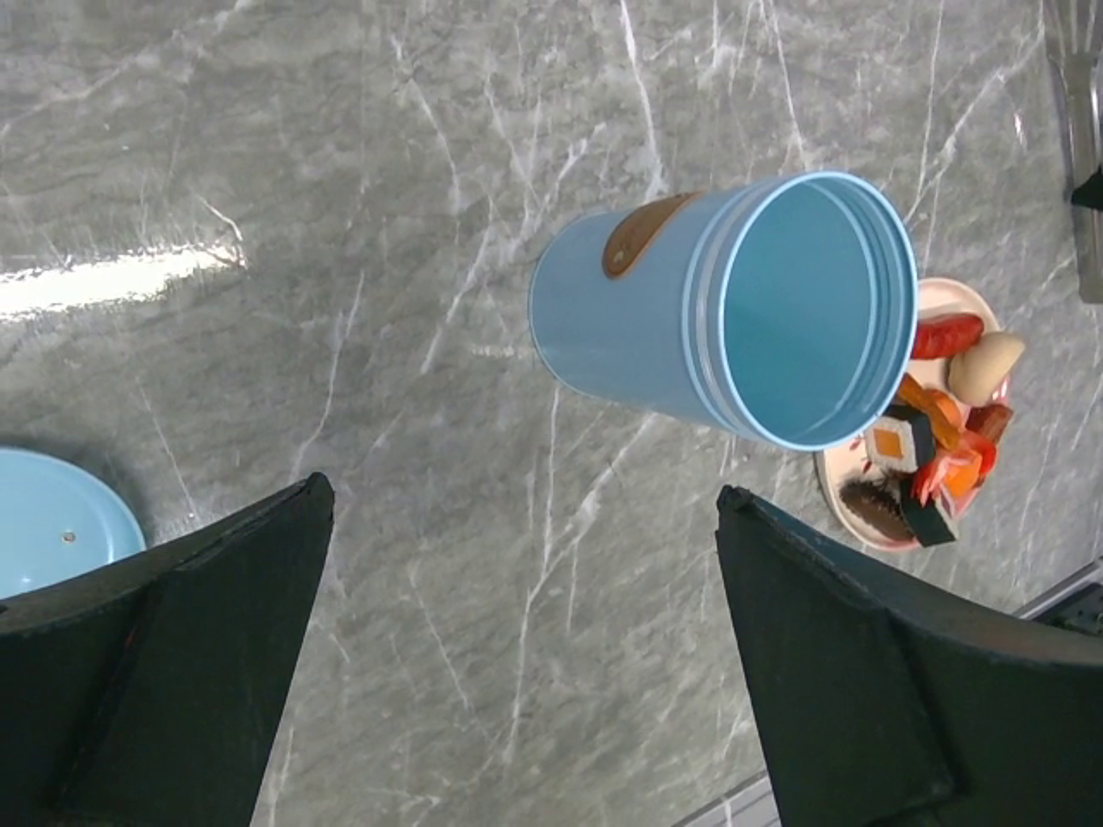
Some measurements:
<question>What's the overall length of the food at pixel (978, 371) in inches? Number only.</question>
<answer>2.2</answer>
<question>depth from camera for the food at pixel (978, 371)
Answer in inches. Number only.</question>
<answer>19.2</answer>
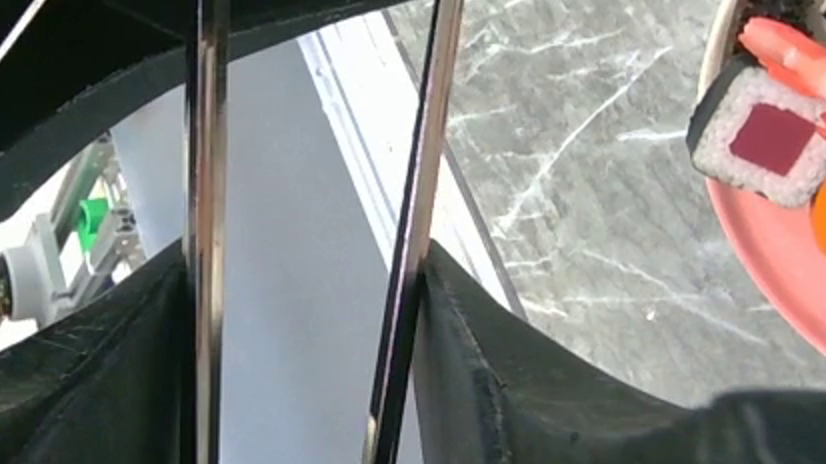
<question>depth from camera for the food at pixel (753, 139)
Answer in inches. Number only.</question>
<answer>10.5</answer>
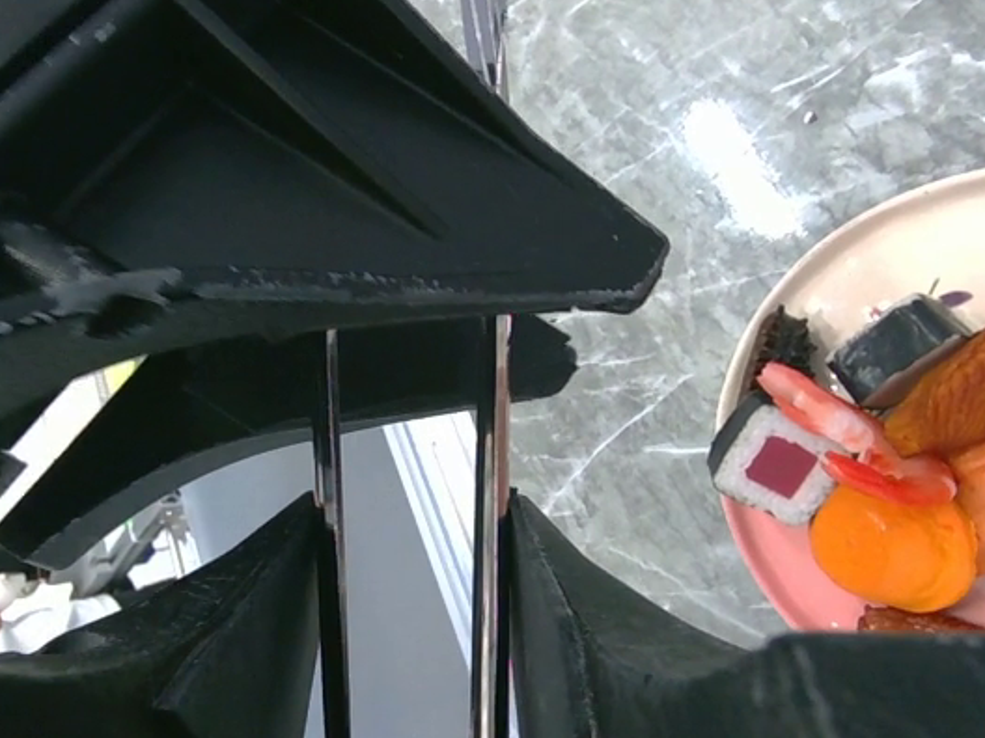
<question>depth from camera for the food at pixel (918, 332)
Answer in inches. Number only.</question>
<answer>9.9</answer>
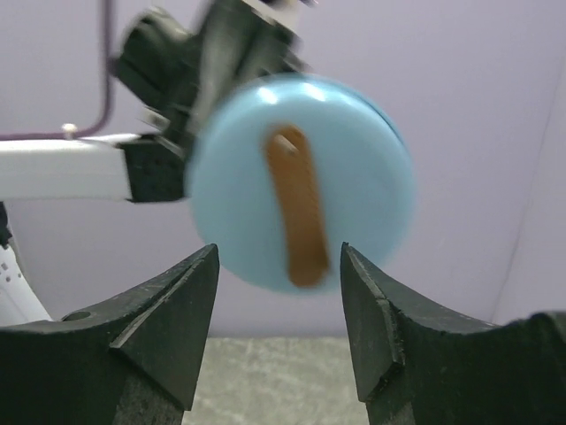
<question>depth from camera for the brown strap
Answer in inches. Number only.</question>
<answer>5.7</answer>
